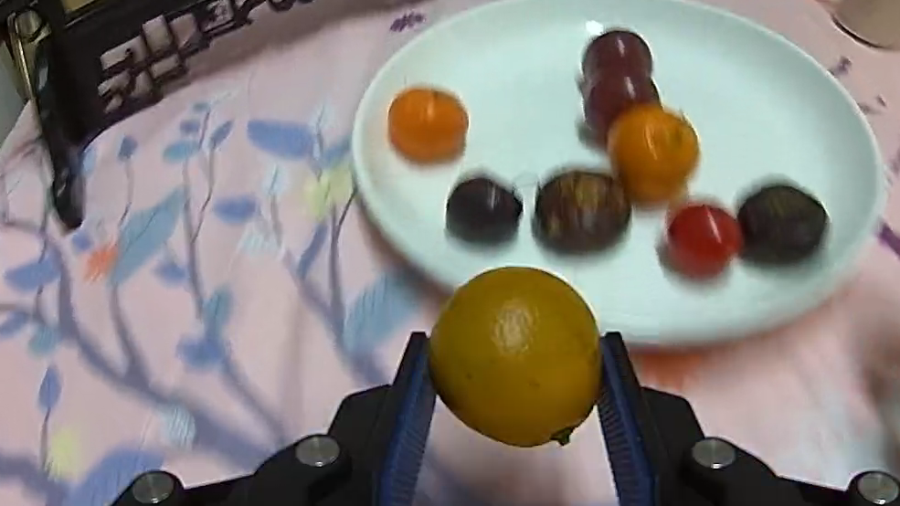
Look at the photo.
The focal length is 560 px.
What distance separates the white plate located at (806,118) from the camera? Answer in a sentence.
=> From the viewpoint of this photo, the white plate located at (806,118) is 11 inches away.
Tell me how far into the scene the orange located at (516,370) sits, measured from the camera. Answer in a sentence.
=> The camera sees the orange located at (516,370) at a depth of 4 inches.
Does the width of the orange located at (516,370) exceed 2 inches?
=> no
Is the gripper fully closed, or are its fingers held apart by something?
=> The gripper is closed around a round yellow-orange fruit, which holds its fingers apart.
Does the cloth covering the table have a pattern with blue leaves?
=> Yes, it does
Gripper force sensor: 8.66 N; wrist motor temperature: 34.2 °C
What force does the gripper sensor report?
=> The gripper force sensor reports 8.66 N.
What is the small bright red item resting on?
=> A white plate
